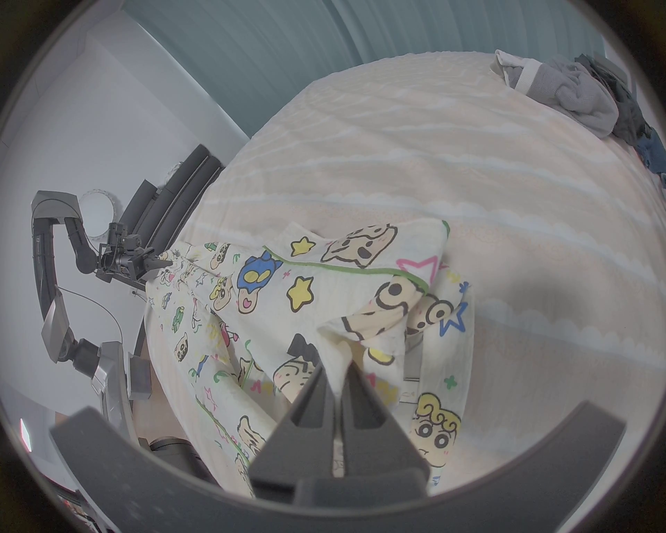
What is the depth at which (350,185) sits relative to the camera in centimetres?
19.6

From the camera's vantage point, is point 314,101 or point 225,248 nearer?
point 225,248

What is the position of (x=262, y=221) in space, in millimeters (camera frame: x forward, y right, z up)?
(247, -103, 65)

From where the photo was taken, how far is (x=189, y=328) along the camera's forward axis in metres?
0.203

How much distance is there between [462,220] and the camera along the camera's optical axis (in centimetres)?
12.4

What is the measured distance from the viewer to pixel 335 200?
0.196 m

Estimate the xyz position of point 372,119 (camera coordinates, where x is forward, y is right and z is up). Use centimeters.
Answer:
(24.9, 6.6, 24.9)

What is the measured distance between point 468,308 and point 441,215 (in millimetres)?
79

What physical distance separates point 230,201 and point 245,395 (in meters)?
0.383

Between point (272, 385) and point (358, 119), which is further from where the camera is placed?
point (358, 119)

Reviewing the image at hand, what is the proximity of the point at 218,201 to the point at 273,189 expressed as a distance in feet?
0.803

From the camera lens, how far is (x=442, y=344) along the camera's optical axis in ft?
0.320

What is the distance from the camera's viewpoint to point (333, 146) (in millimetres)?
256

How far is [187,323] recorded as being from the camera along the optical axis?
210mm

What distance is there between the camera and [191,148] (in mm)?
1363

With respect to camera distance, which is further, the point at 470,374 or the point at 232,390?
the point at 232,390

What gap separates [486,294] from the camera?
9.6 cm

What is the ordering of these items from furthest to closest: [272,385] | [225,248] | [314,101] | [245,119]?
[245,119], [314,101], [225,248], [272,385]

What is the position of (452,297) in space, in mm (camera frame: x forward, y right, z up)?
(93, 70, -18)

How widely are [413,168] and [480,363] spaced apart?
0.606 ft

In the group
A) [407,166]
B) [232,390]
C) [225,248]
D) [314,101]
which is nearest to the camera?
[232,390]

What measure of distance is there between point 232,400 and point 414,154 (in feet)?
0.948

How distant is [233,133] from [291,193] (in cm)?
227.7
